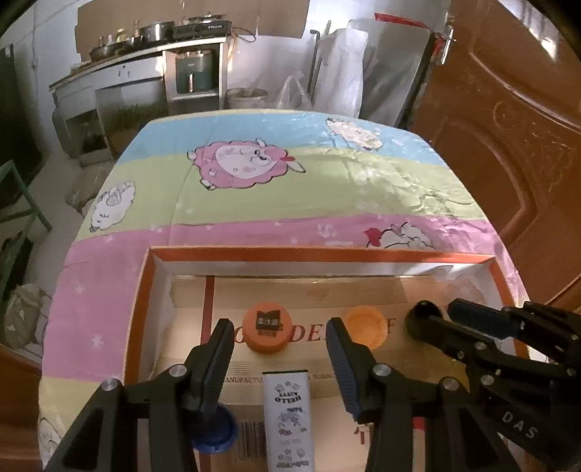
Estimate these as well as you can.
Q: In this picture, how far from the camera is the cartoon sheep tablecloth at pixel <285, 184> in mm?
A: 241 mm
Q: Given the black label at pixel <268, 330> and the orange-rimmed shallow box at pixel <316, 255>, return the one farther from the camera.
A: the orange-rimmed shallow box
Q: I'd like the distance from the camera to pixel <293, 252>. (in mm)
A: 149 mm
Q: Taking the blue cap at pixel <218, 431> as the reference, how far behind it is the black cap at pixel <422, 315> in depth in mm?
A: 61 mm
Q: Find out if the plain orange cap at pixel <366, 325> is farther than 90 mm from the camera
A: yes
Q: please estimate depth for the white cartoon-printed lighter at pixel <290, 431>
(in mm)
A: 90 mm
